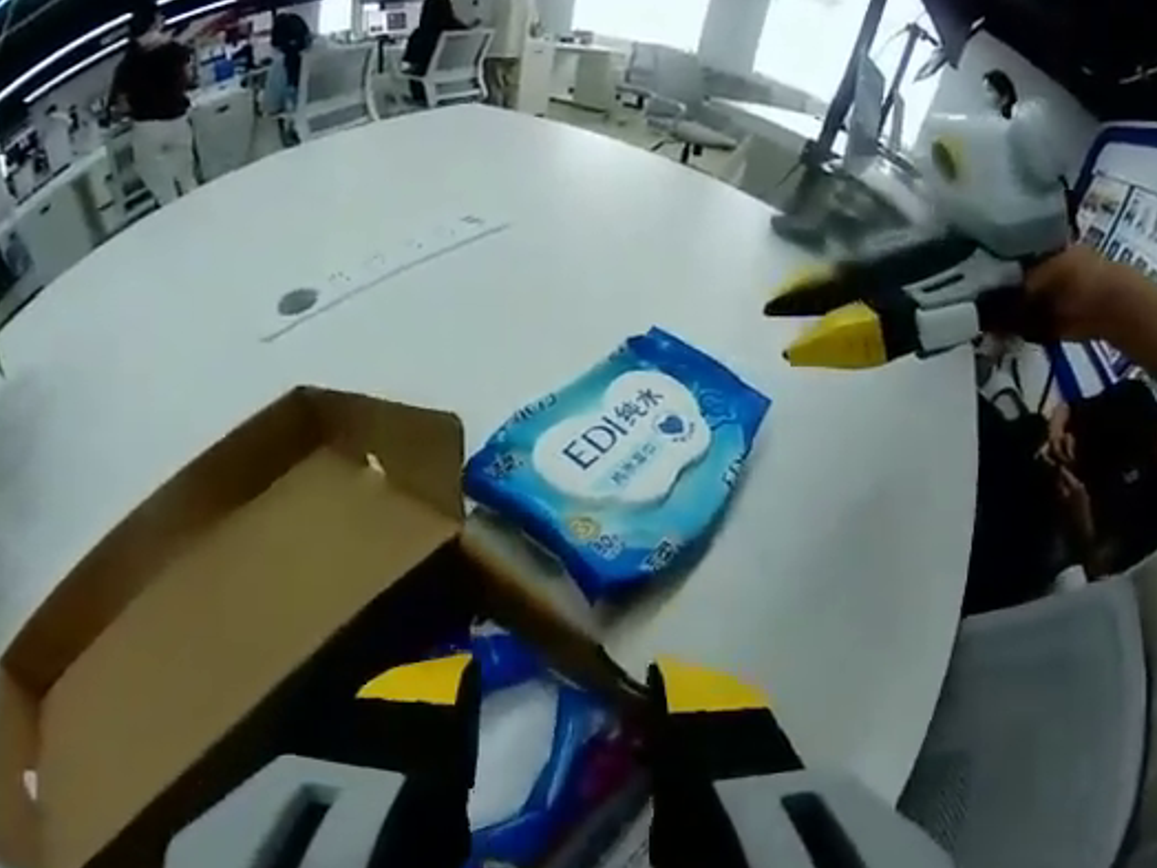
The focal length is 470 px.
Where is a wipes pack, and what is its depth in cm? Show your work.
Pixel: (619, 467)
Edges: (555, 393), (712, 525)
Size in the image = √((712 - 555)² + (525 - 393)²) = 205 px
Real size ≈ 11.5 cm
Depth = focal length · real size / size in the image = 470 · 11.5 / 205 = 26.4 cm
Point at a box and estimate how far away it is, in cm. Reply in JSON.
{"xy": [305, 557], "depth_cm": 16.8}
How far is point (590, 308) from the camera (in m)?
0.389
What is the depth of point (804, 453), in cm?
32.0
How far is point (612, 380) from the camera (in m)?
0.281
